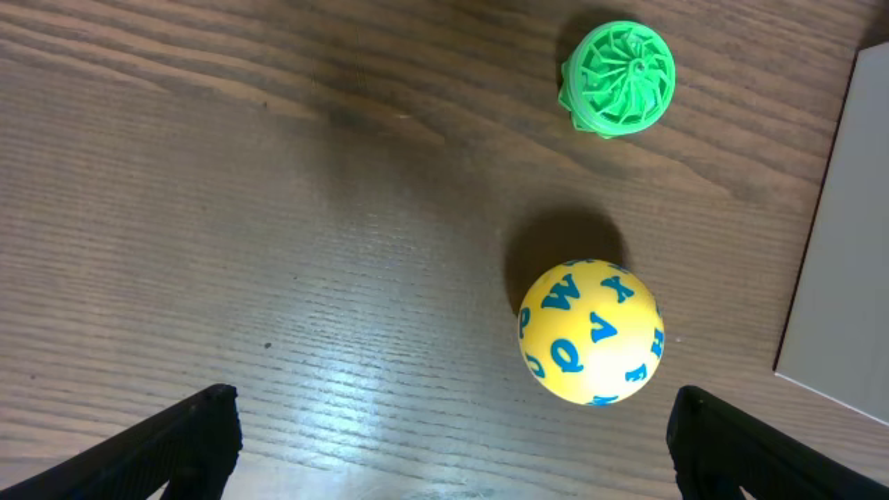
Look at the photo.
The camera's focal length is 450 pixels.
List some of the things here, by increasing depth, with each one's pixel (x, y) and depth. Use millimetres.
1. yellow ball: [591, 332], 181 mm
2. green plastic object: [620, 79], 206 mm

